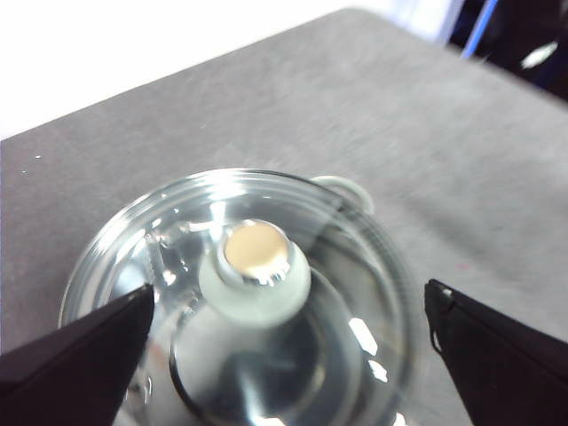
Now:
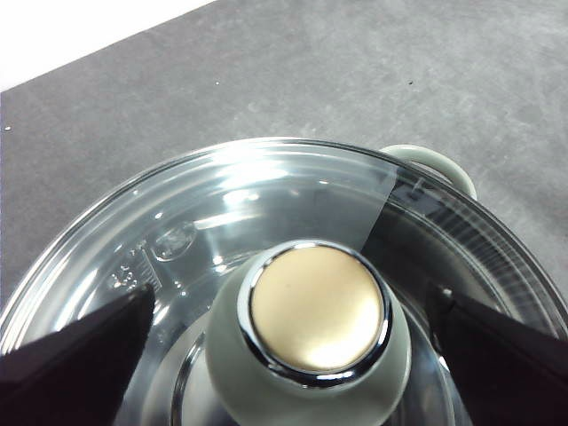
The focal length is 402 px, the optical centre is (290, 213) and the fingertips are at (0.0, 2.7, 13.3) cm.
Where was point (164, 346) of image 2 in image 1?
[173, 304]
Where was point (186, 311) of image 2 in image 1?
[186, 282]
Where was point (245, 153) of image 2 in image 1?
[222, 178]
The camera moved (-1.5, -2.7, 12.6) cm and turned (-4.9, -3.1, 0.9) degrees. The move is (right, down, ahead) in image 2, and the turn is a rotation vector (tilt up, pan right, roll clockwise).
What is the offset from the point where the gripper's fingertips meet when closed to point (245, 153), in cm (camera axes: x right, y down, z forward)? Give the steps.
In image 1: (222, 178)
Lens distortion: small, but the point shifts too little to triangulate reliably
Depth by eye ≈ 22.9 cm
Right of the camera = (x − centre x) × depth / focal length = (245 − 290) × 22.9 / 402 = -2.6 cm
Down from the camera = (y − centre y) × depth / focal length = (153 − 213) × 22.9 / 402 = -3.4 cm
Offset = (right, down, depth) − fingertips = (-2.6, -3.4, 22.9) − (0.0, 2.7, 13.3) = (-2.6, -6.1, 9.6) cm
Between the fingers? no
